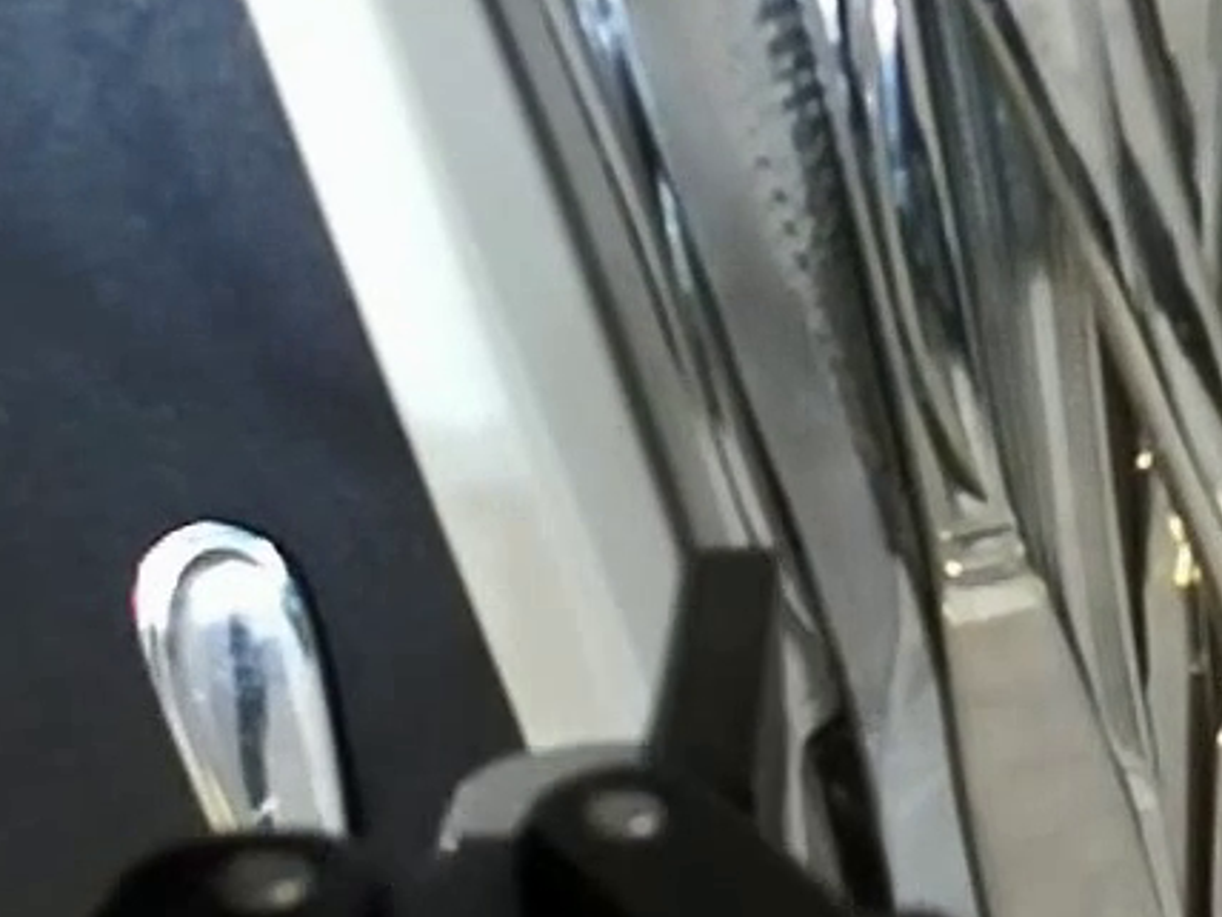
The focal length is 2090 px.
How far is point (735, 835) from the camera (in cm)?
11.6
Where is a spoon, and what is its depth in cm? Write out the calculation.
Pixel: (229, 652)
Edges: (159, 700), (321, 667)
Span in pixels = sqrt((321 - 159)^2 + (700 - 667)^2) = 165 px
Actual span: about 1.7 cm
Distance from the camera = focal length * actual span / span in pixels = 2090 * 1.7 / 165 = 21.5 cm
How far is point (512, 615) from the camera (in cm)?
17.3
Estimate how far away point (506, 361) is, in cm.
16.9
